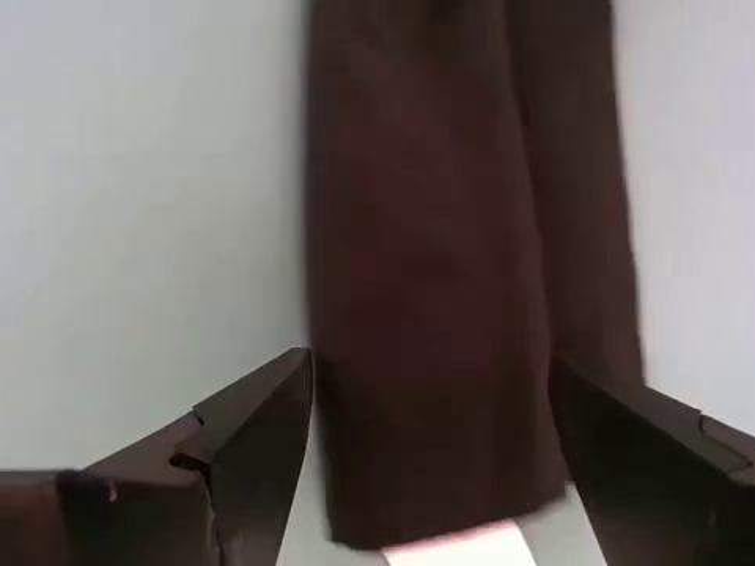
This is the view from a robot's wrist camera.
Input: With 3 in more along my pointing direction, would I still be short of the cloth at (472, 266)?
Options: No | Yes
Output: No
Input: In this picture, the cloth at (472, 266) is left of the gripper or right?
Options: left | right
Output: right
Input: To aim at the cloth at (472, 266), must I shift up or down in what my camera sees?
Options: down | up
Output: up
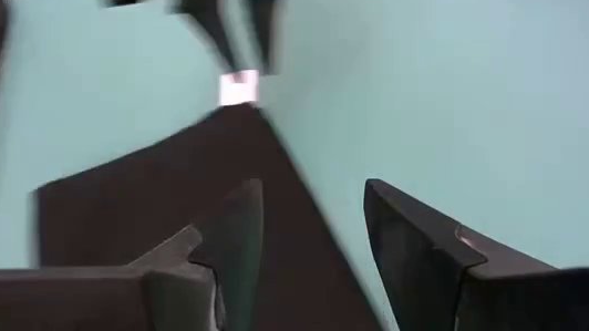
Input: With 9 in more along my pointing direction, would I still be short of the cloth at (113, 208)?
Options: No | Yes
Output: No
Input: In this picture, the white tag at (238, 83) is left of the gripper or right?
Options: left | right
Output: left
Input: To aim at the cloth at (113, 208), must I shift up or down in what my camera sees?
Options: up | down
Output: down
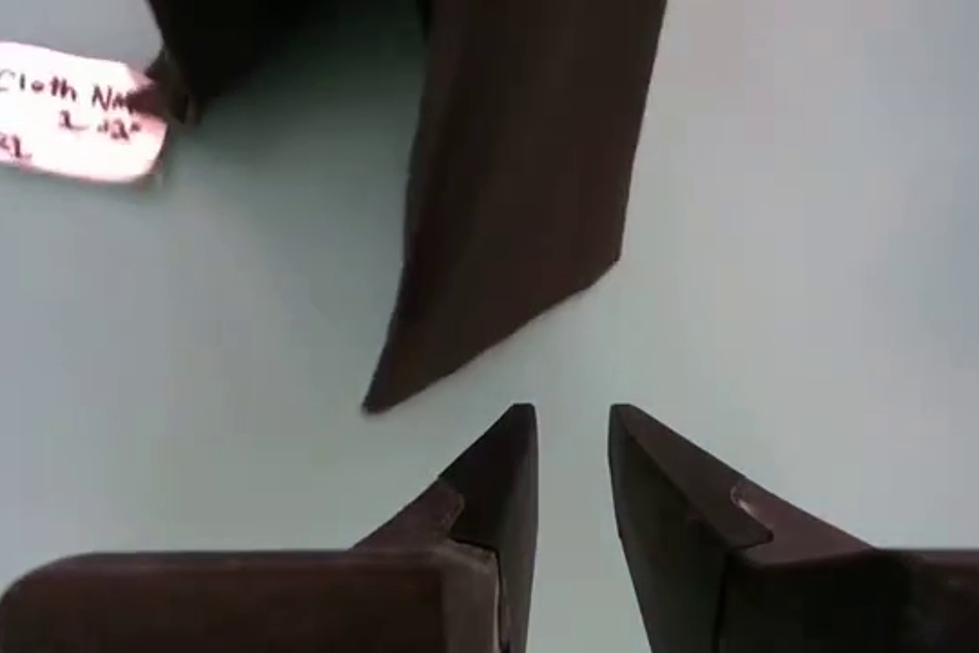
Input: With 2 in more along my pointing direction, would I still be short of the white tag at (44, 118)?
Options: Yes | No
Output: Yes
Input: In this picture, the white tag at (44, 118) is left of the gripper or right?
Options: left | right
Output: left
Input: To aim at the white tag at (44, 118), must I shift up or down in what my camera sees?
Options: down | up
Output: up
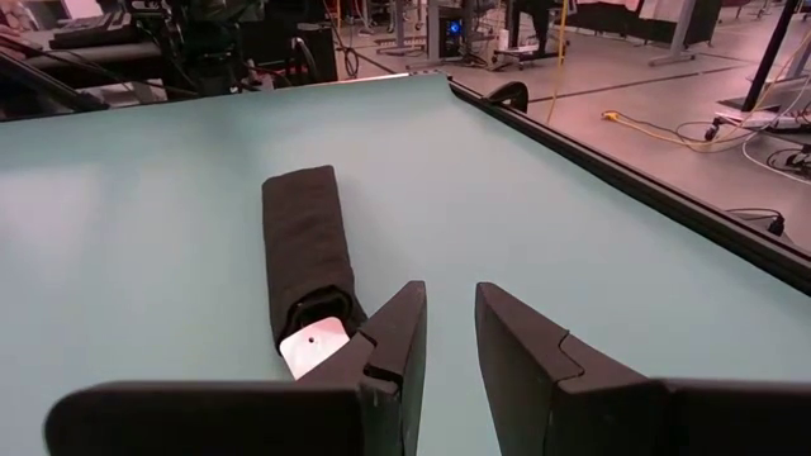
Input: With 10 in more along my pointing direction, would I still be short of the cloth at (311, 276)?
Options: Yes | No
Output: No
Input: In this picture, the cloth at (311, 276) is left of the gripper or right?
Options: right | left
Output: left
